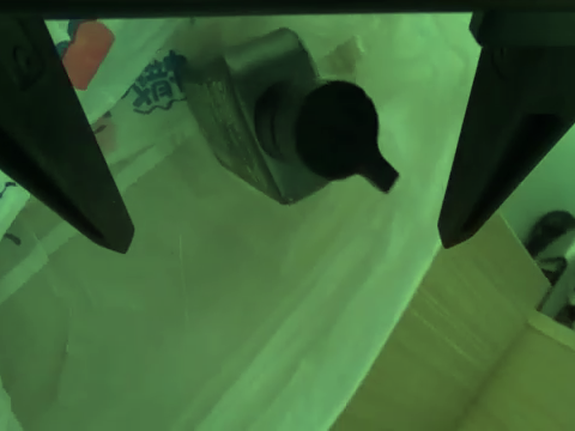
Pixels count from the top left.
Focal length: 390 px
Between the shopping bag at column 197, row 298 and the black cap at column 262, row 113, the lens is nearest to the black cap.
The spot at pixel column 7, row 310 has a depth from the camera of 21.5 cm.
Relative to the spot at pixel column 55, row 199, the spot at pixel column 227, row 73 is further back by 3.8 cm.
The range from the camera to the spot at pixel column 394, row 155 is 19.7 cm.
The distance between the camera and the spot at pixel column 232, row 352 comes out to 21.4 cm.
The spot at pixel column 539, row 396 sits 40.3 cm from the camera.
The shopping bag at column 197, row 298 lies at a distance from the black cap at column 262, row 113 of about 15.2 cm.
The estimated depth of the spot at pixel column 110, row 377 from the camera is 23.3 cm.
